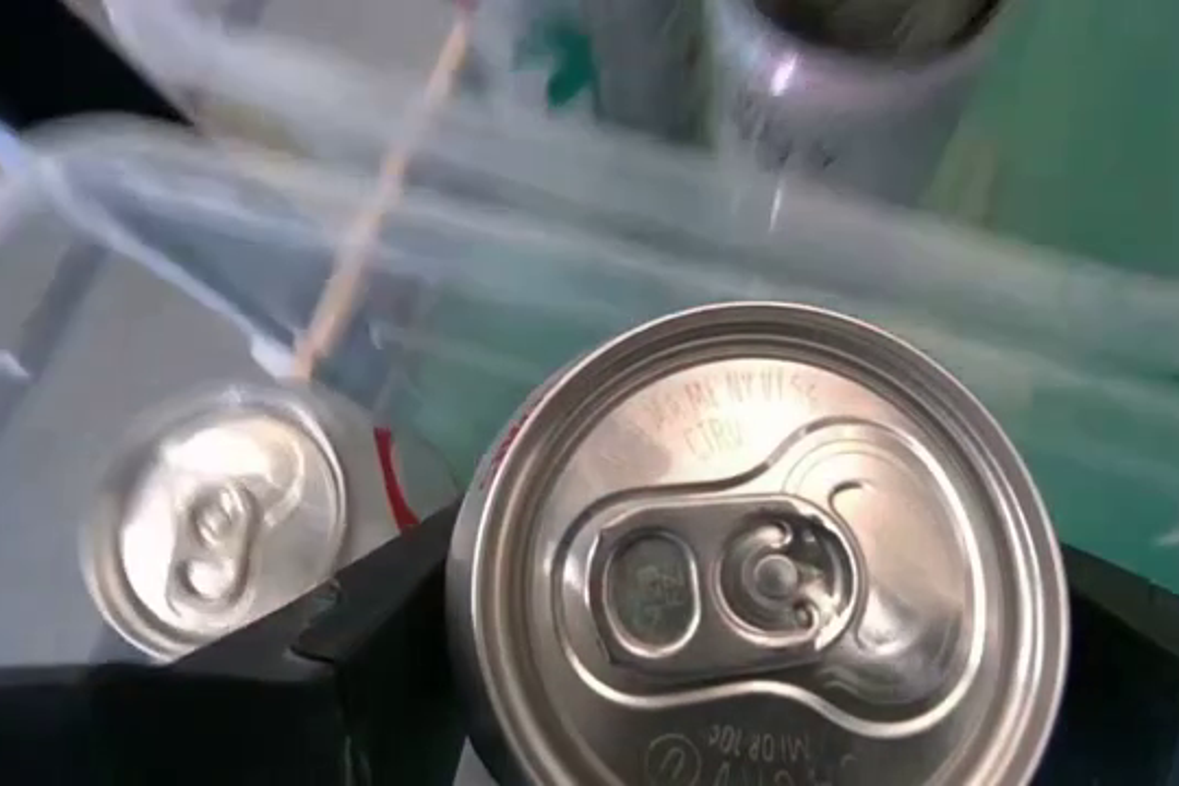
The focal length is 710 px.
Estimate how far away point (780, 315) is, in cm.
7.9
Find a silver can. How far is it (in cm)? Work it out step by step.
Pixel: (758, 579)
Endpoints: (453, 544), (1055, 544)
Span in the image = 1055 − 453 = 602 px
True span ≈ 6.0 cm
Depth = focal length × true span / span in the image = 710 × 6.0 / 602 = 7.1 cm
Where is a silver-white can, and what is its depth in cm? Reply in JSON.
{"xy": [839, 75], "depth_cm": 13.9}
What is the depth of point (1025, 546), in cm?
7.0
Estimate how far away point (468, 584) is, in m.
0.067
